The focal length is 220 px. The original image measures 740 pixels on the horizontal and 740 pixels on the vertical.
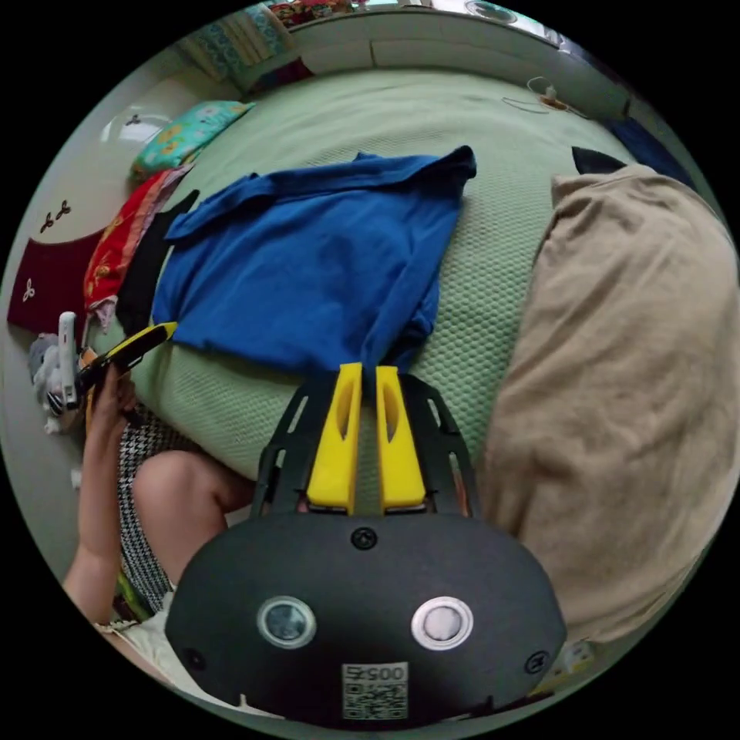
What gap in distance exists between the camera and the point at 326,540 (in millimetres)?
43
